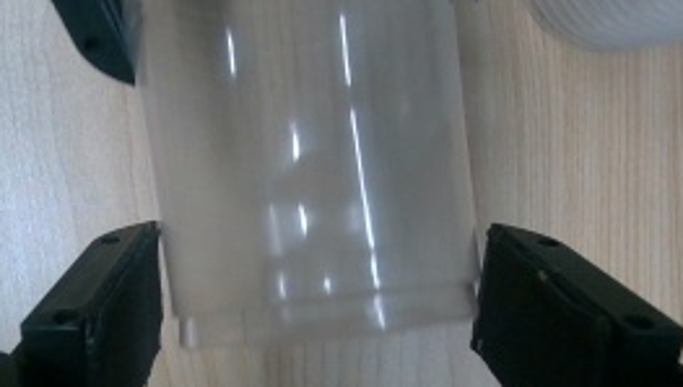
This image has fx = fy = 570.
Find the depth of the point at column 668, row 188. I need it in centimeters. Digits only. 22.2
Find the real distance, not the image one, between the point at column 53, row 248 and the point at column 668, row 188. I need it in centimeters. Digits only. 21.5
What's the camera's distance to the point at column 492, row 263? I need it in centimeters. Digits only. 9.9
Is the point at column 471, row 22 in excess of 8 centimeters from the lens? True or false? true
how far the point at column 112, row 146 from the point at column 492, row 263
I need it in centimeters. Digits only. 12.0
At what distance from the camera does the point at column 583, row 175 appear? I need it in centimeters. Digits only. 21.2
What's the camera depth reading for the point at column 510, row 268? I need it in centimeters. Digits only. 9.4
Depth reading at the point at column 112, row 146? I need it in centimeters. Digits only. 16.7
